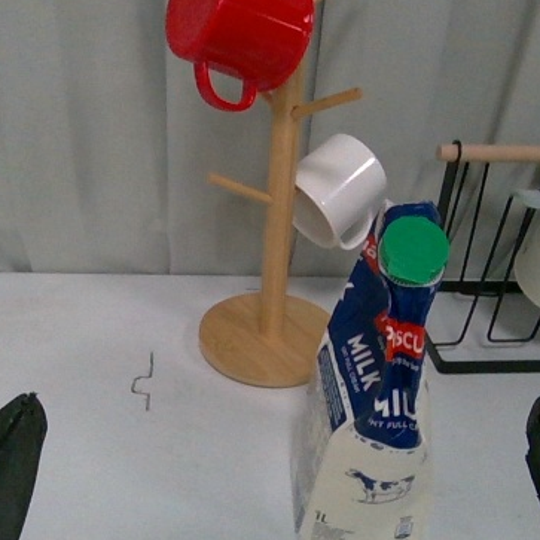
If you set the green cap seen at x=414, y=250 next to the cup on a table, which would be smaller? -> the green cap
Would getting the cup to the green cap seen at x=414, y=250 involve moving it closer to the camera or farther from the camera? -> closer
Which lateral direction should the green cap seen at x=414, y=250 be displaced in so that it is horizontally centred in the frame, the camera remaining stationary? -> left
